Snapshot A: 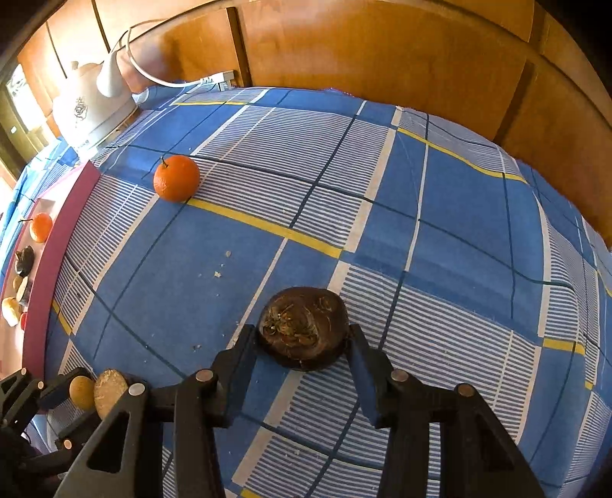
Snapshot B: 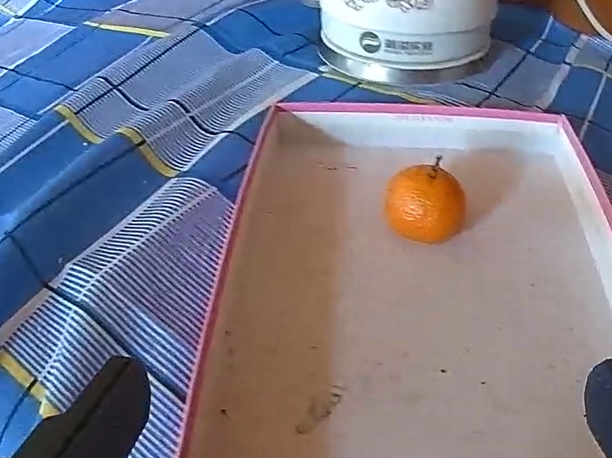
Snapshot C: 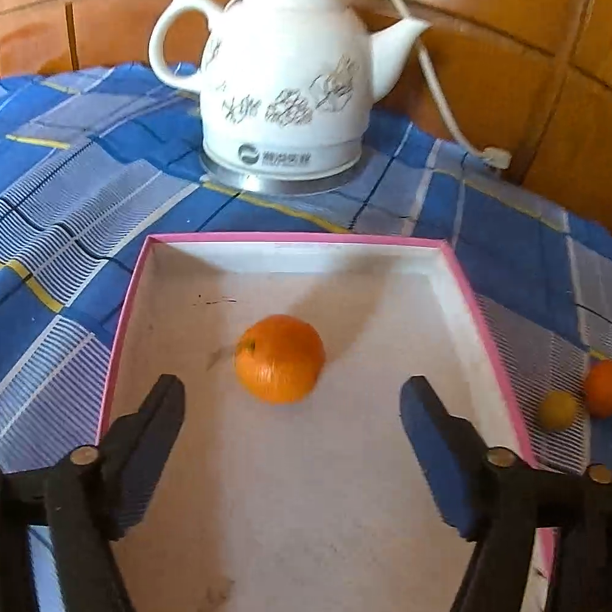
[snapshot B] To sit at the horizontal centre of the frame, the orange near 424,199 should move left.
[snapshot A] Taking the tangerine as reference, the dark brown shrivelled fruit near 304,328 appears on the right side in the photo.
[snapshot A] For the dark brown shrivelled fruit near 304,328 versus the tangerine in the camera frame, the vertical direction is down.
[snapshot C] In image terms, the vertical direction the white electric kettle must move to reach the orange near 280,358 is down.
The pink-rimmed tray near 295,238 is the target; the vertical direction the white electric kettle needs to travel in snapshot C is down.
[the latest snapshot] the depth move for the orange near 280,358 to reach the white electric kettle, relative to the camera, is farther
